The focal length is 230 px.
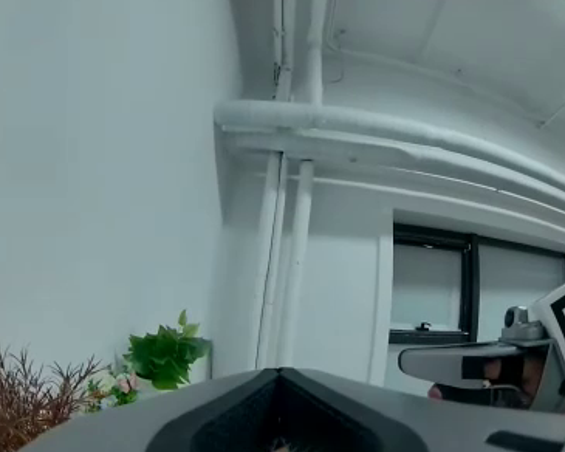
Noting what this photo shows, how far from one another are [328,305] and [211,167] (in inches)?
41.93

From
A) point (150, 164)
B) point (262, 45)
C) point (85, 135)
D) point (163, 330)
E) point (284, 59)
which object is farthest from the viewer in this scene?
point (262, 45)

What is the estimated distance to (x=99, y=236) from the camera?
18.72 inches

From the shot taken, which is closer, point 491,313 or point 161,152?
point 161,152

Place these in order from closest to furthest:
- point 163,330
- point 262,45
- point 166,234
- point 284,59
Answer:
point 163,330 → point 166,234 → point 284,59 → point 262,45

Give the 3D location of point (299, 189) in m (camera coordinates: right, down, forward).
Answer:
(0.102, -0.221, 1.415)

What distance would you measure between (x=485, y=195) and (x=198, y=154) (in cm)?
215.5

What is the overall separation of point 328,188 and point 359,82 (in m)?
0.942

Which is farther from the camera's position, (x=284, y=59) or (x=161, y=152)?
(x=284, y=59)

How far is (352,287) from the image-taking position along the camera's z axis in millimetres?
1431

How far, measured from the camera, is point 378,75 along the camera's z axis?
177.3cm

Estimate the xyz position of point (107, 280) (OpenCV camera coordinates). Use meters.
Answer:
(-0.446, 0.129, 0.499)

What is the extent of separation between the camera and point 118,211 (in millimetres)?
543

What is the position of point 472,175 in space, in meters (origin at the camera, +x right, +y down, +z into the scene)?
(1.269, -0.372, 1.335)

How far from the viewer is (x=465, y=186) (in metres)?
1.626

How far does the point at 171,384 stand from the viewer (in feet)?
1.633

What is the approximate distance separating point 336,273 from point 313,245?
0.234 meters

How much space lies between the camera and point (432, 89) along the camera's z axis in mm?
1775

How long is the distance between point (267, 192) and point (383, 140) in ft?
2.506

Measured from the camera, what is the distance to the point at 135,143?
58.9 cm

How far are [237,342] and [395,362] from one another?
1250 mm

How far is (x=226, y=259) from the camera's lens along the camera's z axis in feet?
4.889
